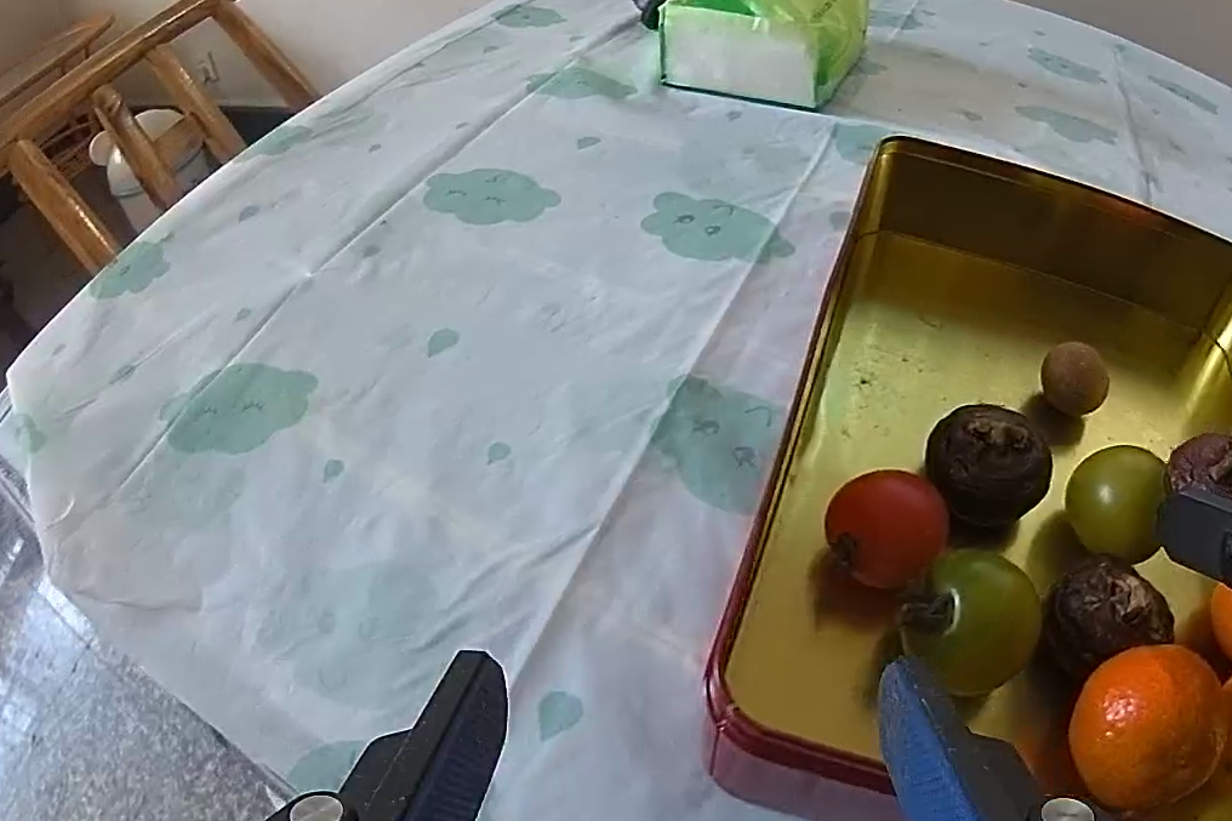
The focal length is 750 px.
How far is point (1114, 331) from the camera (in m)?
0.267
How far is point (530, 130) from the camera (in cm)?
35.4
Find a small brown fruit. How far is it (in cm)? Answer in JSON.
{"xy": [1072, 369], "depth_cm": 22.8}
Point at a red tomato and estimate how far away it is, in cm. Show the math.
Pixel: (890, 517)
Edge pixels: (847, 570), (924, 480)
Apparent size = √((924 − 847)² + (570 − 480)²) = 118 px
Real size ≈ 3.1 cm
Distance from the camera = focal length × real size ÷ apparent size = 750 × 3.1 ÷ 118 = 19.7 cm
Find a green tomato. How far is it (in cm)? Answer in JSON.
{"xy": [971, 626], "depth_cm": 16.2}
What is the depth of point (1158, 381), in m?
0.252
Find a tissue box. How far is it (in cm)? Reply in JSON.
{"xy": [776, 35], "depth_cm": 34.4}
